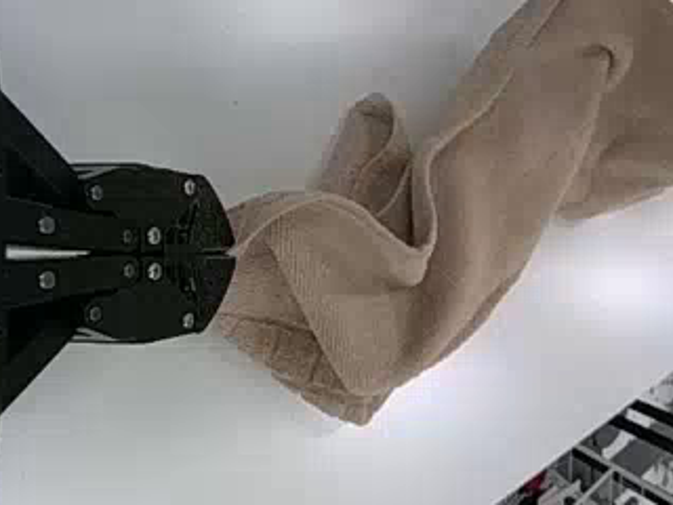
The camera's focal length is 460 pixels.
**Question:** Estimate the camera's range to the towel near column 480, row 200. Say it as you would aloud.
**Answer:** thirty centimetres

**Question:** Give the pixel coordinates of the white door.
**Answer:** no white door in view

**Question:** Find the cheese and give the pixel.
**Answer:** not in frame

